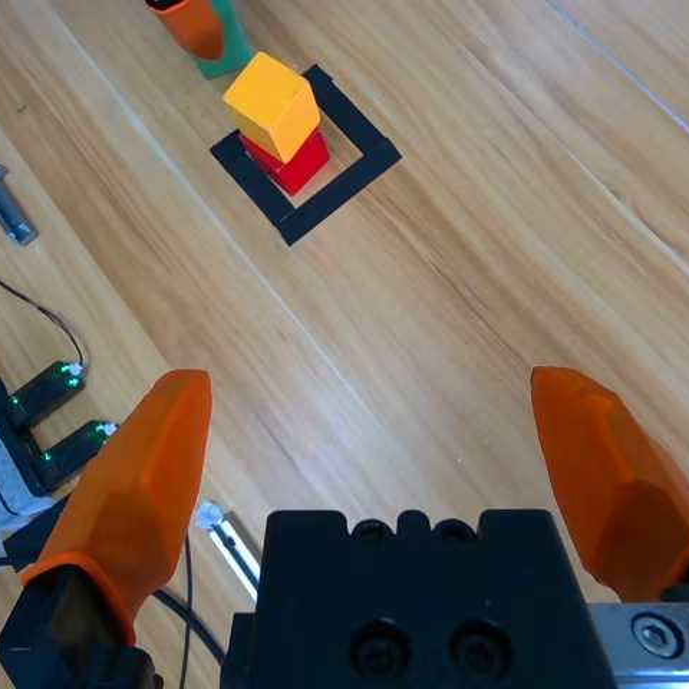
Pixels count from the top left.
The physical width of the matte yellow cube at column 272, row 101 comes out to 52 millimeters.
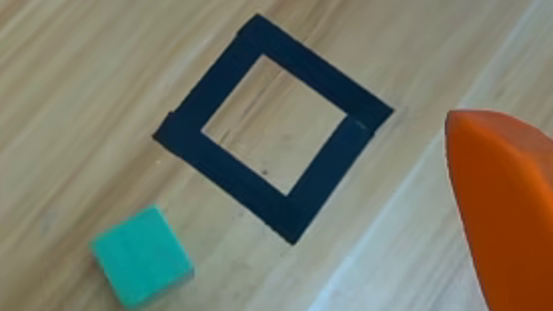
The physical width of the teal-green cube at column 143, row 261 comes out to 40 millimeters.
